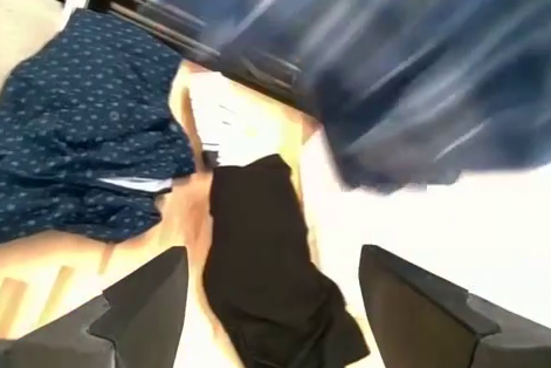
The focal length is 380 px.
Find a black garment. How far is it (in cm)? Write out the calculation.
Location: (271, 284)
Edges: (212, 311), (315, 266)
Size in pixels = √((315 − 212)² + (311 − 266)²) = 112 px
True size ≈ 12.4 cm
Depth = focal length × true size / size in pixels = 380 × 12.4 / 112 = 42.1 cm
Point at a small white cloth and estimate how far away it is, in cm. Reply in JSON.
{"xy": [220, 121], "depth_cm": 54.0}
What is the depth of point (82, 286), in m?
0.384
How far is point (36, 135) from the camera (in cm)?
37.5
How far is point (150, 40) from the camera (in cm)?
49.2
